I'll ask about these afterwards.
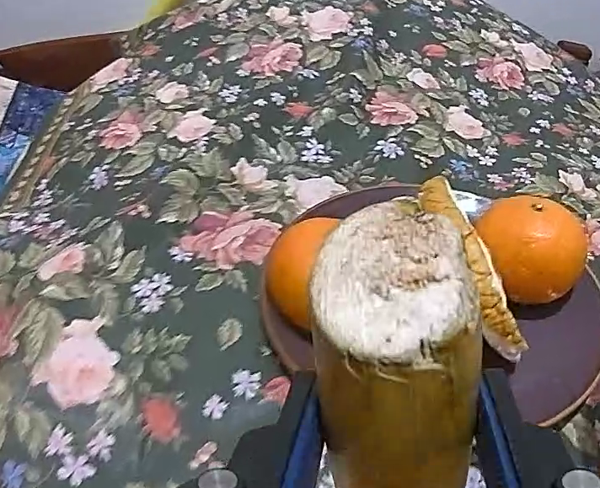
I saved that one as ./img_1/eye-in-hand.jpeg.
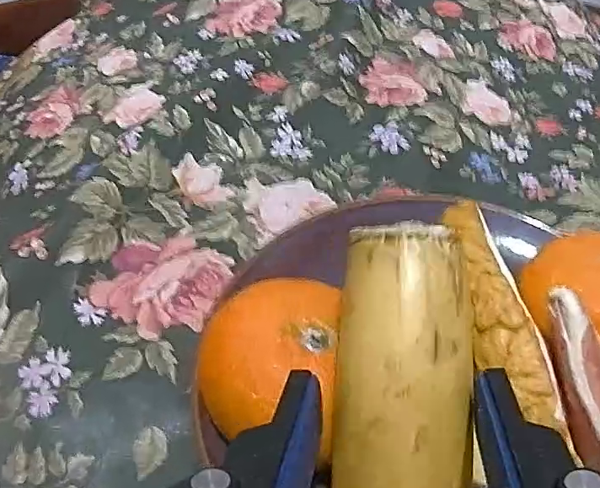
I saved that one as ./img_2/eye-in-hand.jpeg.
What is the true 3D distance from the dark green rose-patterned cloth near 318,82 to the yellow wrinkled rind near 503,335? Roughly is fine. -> 24 cm
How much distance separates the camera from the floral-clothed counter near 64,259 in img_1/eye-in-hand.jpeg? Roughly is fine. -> 27 cm
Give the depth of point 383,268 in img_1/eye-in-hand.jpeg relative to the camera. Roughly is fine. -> 10 cm
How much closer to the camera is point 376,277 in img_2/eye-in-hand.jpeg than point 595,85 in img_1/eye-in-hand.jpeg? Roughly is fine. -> 41 cm
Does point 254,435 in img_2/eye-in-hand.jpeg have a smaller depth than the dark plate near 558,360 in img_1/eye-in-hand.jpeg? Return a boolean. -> true
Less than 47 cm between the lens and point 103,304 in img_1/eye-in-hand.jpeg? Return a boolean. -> true
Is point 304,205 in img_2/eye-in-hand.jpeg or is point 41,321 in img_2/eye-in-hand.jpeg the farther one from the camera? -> point 304,205 in img_2/eye-in-hand.jpeg
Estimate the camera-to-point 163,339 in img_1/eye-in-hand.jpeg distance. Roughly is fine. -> 25 cm
